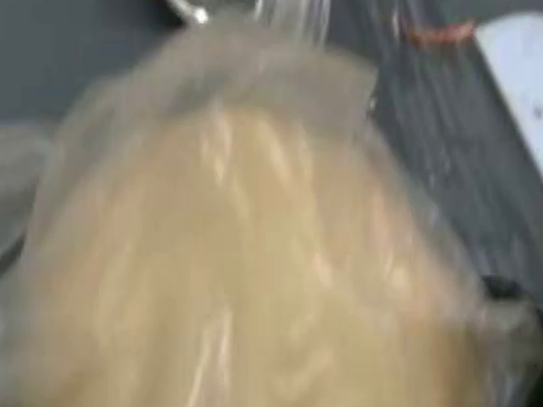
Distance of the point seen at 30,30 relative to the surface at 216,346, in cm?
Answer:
17.4 centimeters
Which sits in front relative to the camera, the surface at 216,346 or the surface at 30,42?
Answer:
The surface at 216,346
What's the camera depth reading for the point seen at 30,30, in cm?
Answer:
23.5 centimeters
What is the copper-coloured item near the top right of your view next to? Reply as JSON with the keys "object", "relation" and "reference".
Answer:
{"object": "copper-coloured item", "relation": "next to", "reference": "white flat object"}
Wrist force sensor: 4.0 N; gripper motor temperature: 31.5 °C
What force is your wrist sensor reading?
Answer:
4.0 N
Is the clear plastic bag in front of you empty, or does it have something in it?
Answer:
It has something in it
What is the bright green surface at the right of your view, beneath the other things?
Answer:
The surface there is dark grey, not bright green.
